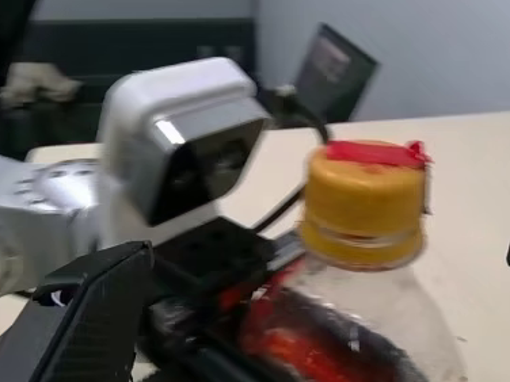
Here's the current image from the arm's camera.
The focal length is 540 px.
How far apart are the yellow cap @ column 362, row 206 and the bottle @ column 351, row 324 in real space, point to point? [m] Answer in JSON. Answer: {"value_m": 0.033}
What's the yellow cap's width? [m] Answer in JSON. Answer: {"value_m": 0.028}
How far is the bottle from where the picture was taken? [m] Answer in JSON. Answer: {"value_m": 0.135}
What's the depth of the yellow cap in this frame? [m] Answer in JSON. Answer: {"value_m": 0.121}
